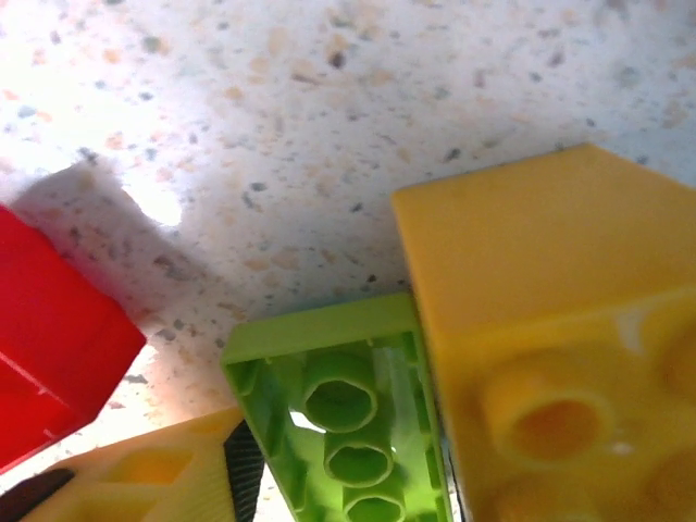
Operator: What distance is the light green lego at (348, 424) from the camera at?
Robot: Approx. 70 mm.
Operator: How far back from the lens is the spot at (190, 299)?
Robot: Approx. 77 mm.
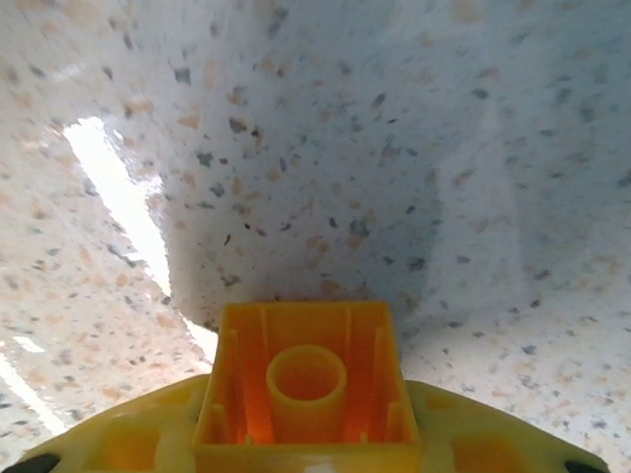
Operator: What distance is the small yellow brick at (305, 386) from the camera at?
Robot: Approx. 87 mm.
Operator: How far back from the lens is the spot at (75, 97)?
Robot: Approx. 75 mm.
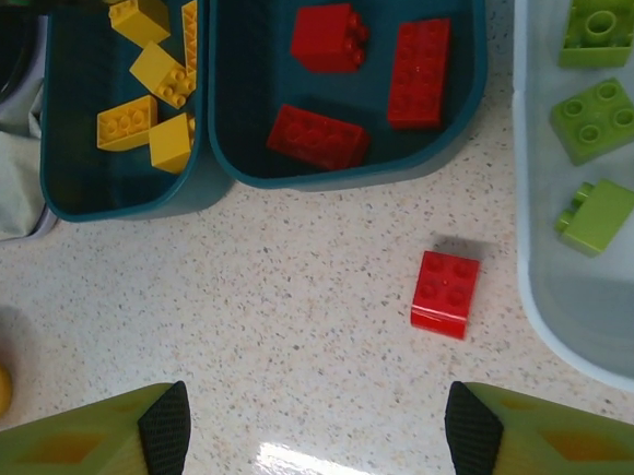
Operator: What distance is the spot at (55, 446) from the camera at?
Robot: Approx. 67 mm.
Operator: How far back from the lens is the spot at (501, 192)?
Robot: Approx. 256 mm.
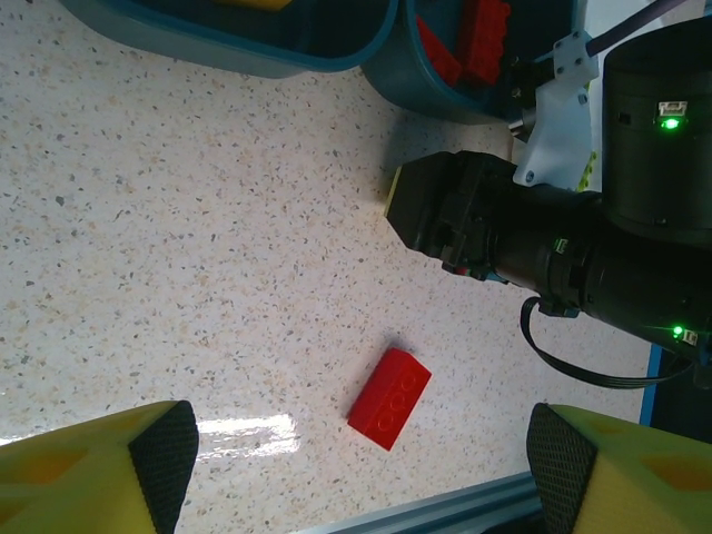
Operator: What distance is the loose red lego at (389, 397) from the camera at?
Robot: Approx. 301 mm.
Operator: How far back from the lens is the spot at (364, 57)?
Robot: Approx. 212 mm.
